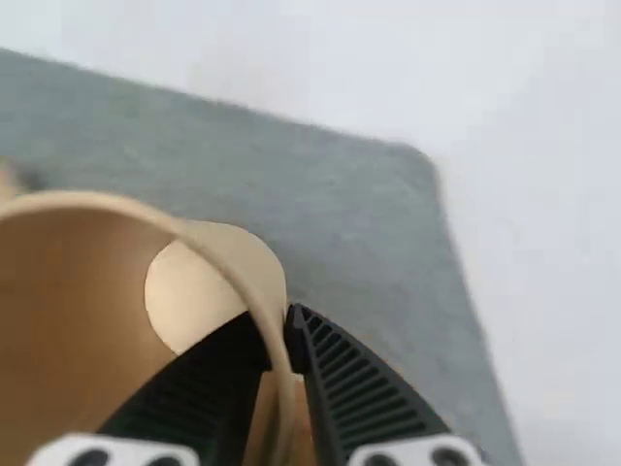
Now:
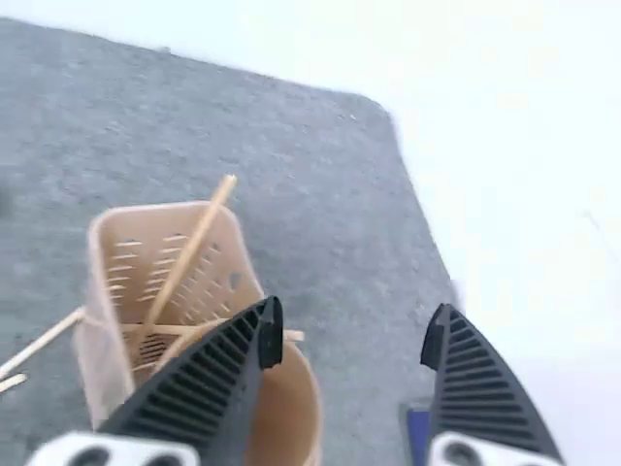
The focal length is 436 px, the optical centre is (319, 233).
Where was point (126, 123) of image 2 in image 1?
[192, 165]
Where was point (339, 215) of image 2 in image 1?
[377, 261]
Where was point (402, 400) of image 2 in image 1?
hidden
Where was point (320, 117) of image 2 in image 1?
[367, 166]
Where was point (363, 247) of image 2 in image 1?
[399, 294]
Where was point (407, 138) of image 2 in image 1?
[450, 189]
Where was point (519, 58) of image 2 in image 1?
[565, 124]
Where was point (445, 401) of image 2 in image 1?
on the gripper
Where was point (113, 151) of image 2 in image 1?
[178, 191]
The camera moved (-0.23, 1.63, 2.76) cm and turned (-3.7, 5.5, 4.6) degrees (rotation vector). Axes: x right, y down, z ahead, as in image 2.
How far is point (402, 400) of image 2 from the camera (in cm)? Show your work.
In image 1: hidden, so can't triangulate
Depth: about 42.3 cm
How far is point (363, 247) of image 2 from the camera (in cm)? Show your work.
In image 1: (399, 294)
Lens distortion: small
With the camera's turn undone = (399, 294) rotated by (3.7, -5.5, -4.6) degrees = (359, 260)
Parallax in y = 260 - 247 = 13 px
Pixels from centre = 260 - 233 = 27 px
Depth = (focal length * move down - pixels from centre * move ahead) / parallax = (436 * 1.63 - 27 * 2.76) / 13 = (710.68 - 74.52) / 13 = 636.16 / 13 = 48.9 cm
